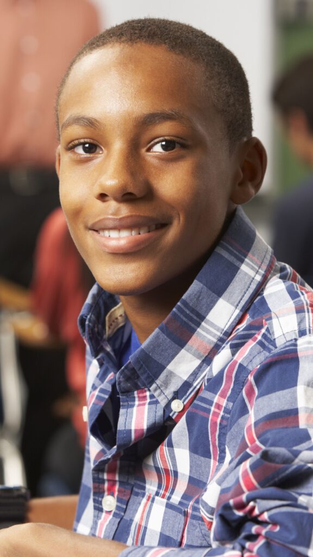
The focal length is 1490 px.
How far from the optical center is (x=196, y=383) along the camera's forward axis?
1549 millimetres

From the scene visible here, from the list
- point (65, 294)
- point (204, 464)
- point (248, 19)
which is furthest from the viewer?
point (248, 19)

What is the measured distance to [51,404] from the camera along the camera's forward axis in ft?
18.2

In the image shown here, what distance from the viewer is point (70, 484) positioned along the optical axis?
376 centimetres

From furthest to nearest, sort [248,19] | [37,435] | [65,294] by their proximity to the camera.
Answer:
[248,19], [37,435], [65,294]

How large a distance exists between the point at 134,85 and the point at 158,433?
37cm

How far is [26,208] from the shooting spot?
237 inches

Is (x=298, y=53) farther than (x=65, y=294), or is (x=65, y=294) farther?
(x=298, y=53)

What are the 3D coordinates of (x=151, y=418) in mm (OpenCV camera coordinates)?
(-5, 145, 1550)

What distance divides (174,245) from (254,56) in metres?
6.48

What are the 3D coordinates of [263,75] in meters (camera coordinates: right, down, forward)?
(0.57, -1.08, 7.92)

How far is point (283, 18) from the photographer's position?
797cm

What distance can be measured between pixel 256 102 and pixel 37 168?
6.32 ft

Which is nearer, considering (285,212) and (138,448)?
(138,448)

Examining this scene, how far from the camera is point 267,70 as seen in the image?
793cm

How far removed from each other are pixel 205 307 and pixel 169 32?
29cm

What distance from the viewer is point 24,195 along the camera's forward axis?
611 centimetres

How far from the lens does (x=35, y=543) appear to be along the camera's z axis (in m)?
1.40

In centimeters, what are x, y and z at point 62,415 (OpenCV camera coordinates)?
(-33, 47, 518)

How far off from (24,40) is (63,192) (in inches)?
210

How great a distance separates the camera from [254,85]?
25.7 ft

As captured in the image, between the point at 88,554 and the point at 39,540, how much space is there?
57mm

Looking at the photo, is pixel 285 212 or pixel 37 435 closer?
pixel 285 212
